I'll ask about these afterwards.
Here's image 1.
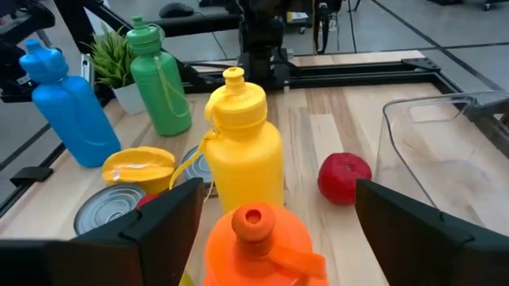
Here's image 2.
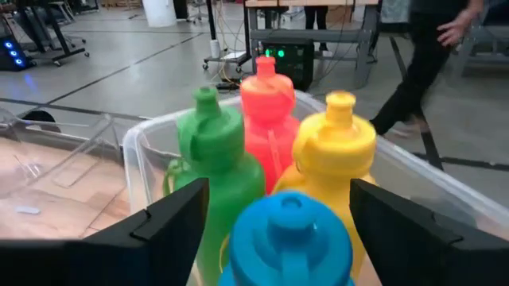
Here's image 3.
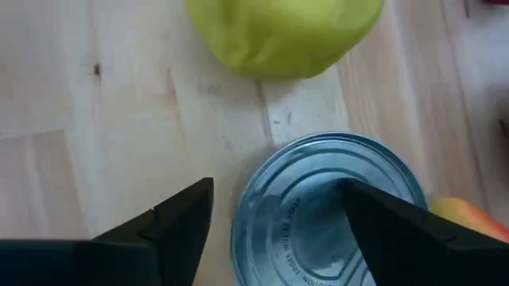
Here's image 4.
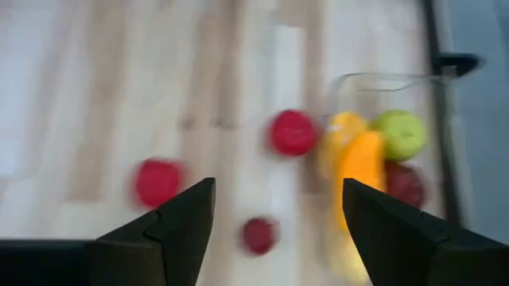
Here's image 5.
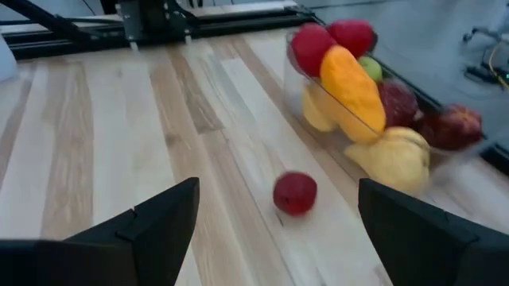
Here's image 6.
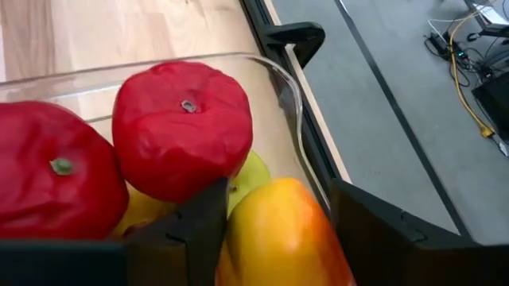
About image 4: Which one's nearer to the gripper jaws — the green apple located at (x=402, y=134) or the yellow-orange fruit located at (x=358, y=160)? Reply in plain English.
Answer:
Should be the yellow-orange fruit.
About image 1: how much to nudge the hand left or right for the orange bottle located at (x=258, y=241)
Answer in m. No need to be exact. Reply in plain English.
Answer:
Best guess: 0.01 meters to the left.
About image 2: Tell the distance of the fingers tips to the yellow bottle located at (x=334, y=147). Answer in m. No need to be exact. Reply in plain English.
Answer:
Close to 0.05 meters.
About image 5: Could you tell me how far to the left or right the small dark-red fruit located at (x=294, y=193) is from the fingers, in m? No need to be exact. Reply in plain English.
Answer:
Estimate: 0.03 meters to the right.
